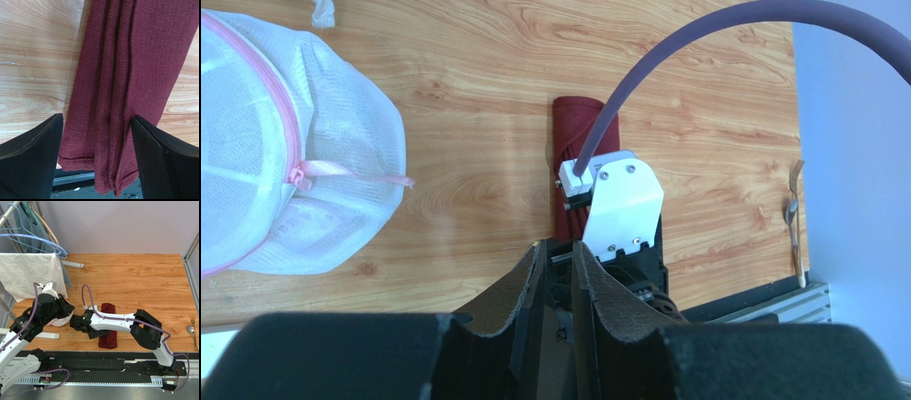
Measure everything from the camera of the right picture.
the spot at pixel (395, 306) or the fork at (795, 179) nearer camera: spot at pixel (395, 306)
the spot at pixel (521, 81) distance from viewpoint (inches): 15.2
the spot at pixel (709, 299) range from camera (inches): 21.0
